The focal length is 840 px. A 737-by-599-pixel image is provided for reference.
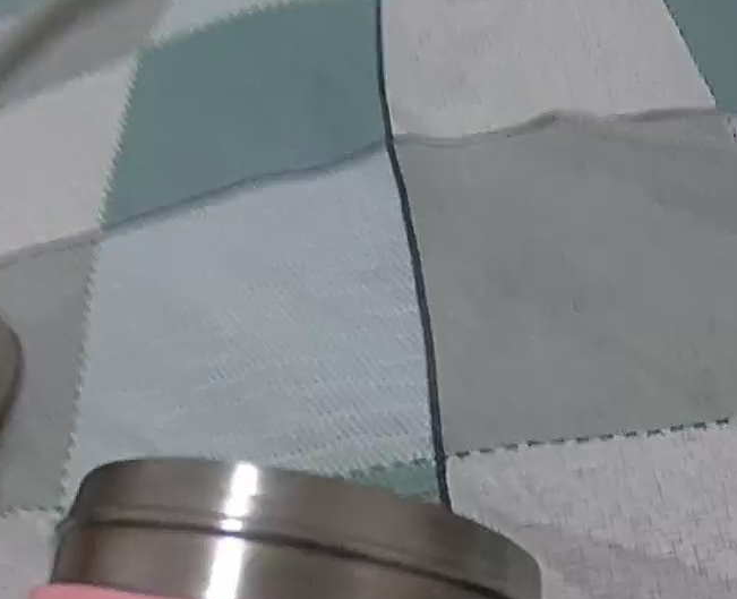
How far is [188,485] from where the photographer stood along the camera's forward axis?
0.298ft

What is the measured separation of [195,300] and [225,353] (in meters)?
0.024

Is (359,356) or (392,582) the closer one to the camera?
(392,582)

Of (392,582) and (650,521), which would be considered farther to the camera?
(650,521)

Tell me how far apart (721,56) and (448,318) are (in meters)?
0.125

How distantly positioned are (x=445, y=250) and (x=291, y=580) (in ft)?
0.469

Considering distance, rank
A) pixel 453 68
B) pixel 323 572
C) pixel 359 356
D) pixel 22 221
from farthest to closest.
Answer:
pixel 22 221, pixel 453 68, pixel 359 356, pixel 323 572

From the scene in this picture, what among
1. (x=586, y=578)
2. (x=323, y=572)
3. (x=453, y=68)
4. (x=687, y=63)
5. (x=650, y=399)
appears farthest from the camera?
(x=453, y=68)

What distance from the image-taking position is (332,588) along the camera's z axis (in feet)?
0.279

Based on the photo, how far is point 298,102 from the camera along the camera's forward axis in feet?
0.904

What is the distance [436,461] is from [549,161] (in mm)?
93

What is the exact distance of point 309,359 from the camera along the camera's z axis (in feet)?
0.690

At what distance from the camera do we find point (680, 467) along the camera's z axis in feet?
0.537

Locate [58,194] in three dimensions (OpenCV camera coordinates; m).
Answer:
(-0.111, -0.041, 0.293)

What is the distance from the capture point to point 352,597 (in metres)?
0.085

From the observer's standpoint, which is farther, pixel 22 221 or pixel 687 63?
pixel 22 221

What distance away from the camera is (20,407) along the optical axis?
0.779ft

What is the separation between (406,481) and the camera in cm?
17.9

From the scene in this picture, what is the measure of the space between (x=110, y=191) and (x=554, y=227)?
15.3 centimetres

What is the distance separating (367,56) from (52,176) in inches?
4.90

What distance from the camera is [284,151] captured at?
0.262 metres

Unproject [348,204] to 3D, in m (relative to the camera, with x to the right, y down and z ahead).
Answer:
(-0.005, -0.027, 0.239)

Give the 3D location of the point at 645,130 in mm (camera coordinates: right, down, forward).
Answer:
(77, -49, 223)
